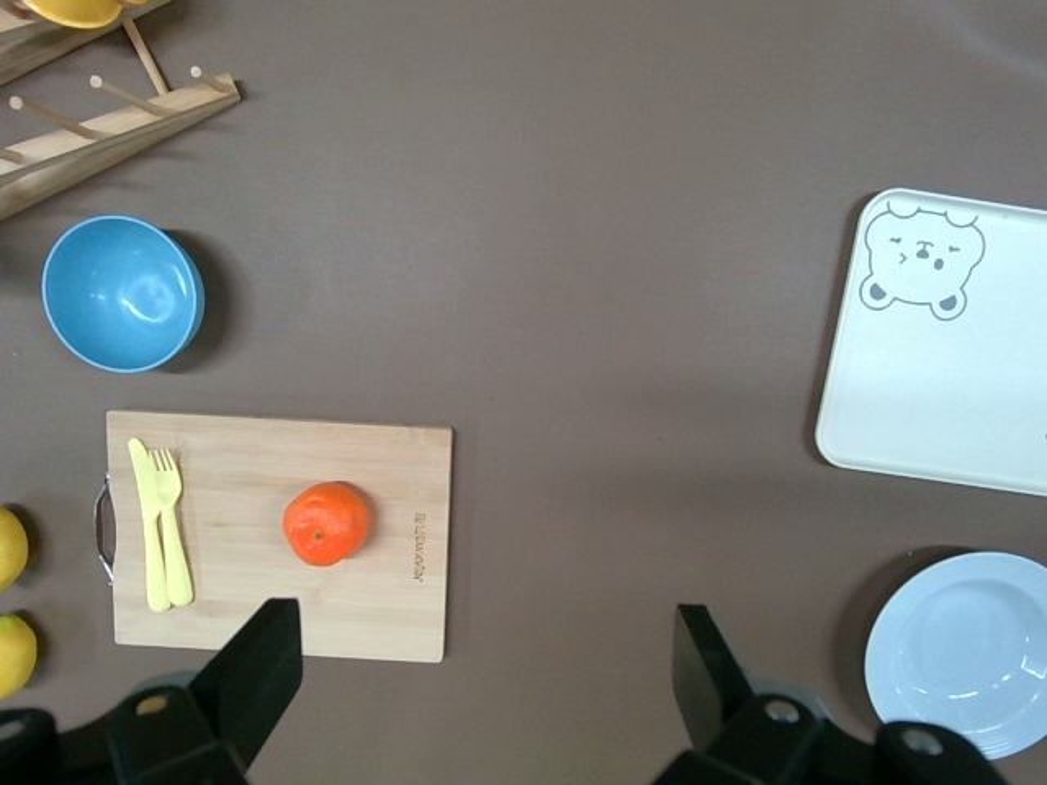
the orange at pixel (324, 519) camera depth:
22.0 in.
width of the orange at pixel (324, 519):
2.9 in.
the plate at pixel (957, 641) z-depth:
25.1 in.
